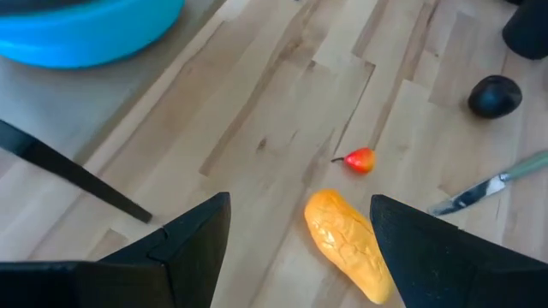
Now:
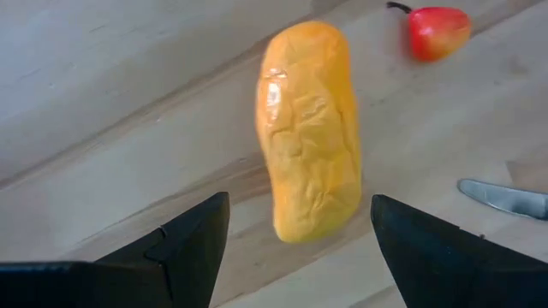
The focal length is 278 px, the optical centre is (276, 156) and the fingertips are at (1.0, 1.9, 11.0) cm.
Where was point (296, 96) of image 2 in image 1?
[337, 226]
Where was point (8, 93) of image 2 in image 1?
out of view
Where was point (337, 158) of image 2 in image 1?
[371, 240]
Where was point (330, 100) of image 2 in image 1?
[351, 219]
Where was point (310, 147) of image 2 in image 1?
[358, 244]
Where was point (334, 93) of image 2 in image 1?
[350, 215]
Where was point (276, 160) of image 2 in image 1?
[349, 260]
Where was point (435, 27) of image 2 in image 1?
[360, 159]
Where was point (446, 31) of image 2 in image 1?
[366, 158]
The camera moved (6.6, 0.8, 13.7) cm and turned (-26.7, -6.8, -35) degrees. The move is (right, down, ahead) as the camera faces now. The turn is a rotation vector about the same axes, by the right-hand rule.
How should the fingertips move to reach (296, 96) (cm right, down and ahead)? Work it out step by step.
Same point in image 1: (337, 226)
Lens distortion: small
Without the rotation = (337, 226) rotated by (26.7, 6.8, 35) degrees = (356, 135)
Shift in x = 356 - 296 = 60 px
Pixels from centre = 356 - 276 = 80 px
Depth = (focal length · move right - pixels from centre · move ahead) / shift = (278 · 6.6 - 80 · 13.7) / 60 = (1834.8 - 1096) / 60 = 738.8 / 60 = 12.3 cm
Right of the camera = (x - centre x) · depth / focal length = (296 - 276) · 12.3 / 278 = 0.9 cm
Down from the camera = (y - centre y) · depth / focal length = (96 - 156) · 12.3 / 278 = -2.7 cm
Offset = (right, down, depth) - fingertips = (0.9, -2.7, 12.3) - (1.0, 1.9, 11.0) = (-0.1, -4.6, 1.3) cm
Between the fingers? no
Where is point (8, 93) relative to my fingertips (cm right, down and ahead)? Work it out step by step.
Same point in image 1: out of view, so can't triangulate
Depth ≈ 16.6 cm
Right of the camera ≈ -16.2 cm
Down from the camera ≈ -3.8 cm
Offset = (right, down, depth) - fingertips = (-16.2, -3.8, 16.6) - (1.0, 1.9, 11.0) = (-17.2, -5.7, 5.6) cm
Between the fingers? no
